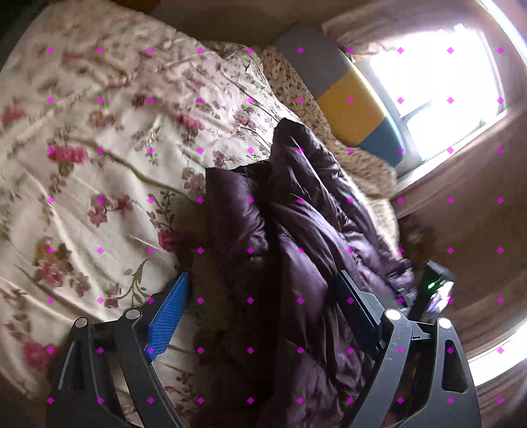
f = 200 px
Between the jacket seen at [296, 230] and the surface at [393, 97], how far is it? 165.2 centimeters
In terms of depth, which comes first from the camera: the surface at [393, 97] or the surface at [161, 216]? the surface at [161, 216]
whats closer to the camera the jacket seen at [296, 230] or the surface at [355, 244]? the jacket seen at [296, 230]
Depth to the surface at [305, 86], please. 81.6 centimeters
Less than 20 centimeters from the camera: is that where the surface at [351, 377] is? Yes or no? yes
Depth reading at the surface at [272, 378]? 7.9 centimeters
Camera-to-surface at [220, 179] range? 13.4 centimeters
